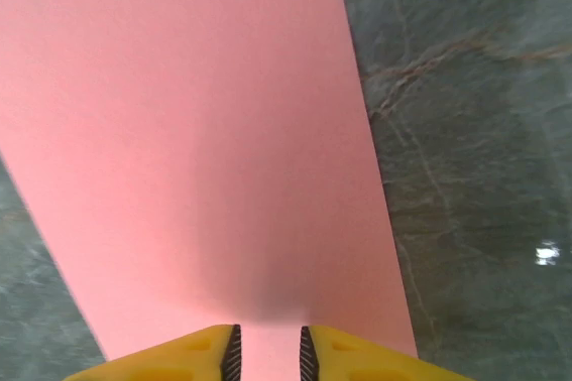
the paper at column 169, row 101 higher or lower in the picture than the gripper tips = higher
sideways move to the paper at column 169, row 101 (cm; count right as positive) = -2.3
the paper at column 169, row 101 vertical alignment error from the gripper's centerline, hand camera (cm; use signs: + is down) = -5.3
